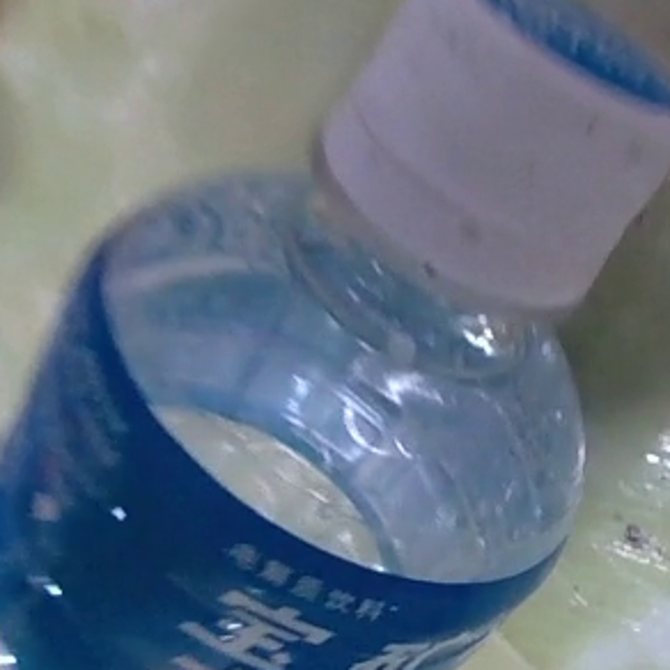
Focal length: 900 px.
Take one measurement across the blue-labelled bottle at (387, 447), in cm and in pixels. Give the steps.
Actual span ≈ 6.0 cm
Edge pixels: (68, 304), (570, 529)
Apparent span = √((570 − 68)² + (529 − 304)²) = 550 px
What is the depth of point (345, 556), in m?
0.082
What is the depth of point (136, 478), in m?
0.083
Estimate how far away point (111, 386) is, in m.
0.084
